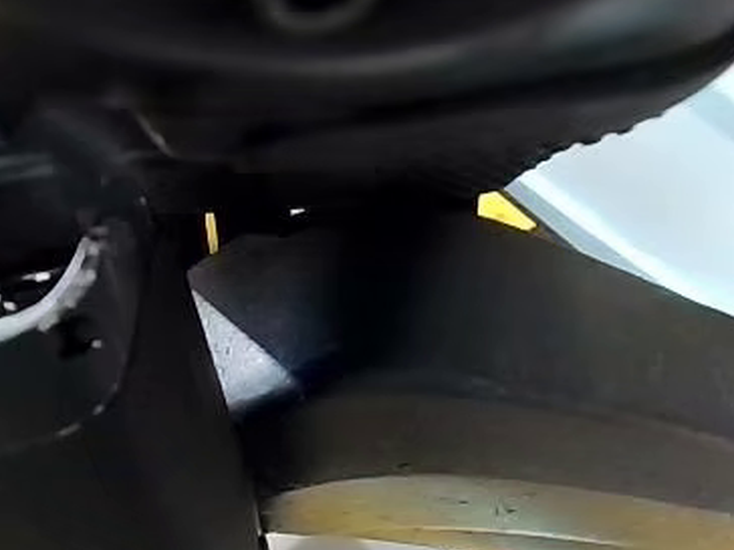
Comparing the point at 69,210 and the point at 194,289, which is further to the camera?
the point at 194,289

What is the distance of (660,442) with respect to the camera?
0.111 metres

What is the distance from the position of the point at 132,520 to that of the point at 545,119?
5.9 centimetres

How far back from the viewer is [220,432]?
70mm

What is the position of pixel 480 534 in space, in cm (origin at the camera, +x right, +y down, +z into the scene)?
(2.1, 4.7, 10.9)

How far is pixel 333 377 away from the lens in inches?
3.39

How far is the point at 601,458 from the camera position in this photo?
0.352 ft

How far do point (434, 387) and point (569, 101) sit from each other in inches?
1.64

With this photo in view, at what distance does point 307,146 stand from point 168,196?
0.052ft

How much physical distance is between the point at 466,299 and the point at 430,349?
0.037ft

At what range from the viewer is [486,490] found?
9.9 centimetres

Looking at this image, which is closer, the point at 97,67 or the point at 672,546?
the point at 97,67

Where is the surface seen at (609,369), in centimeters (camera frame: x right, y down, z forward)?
(4.2, 1.7, 11.2)

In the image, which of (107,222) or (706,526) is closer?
(107,222)

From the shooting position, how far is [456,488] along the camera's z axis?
97 mm

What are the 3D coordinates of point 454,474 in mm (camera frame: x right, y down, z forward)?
(14, 31, 94)

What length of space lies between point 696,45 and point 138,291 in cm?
5.9

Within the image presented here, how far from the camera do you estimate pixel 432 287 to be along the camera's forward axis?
0.096 meters

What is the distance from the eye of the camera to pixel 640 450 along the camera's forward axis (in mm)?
110

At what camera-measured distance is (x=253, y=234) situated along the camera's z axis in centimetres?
9.7

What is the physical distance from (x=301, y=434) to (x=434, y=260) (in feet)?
0.114
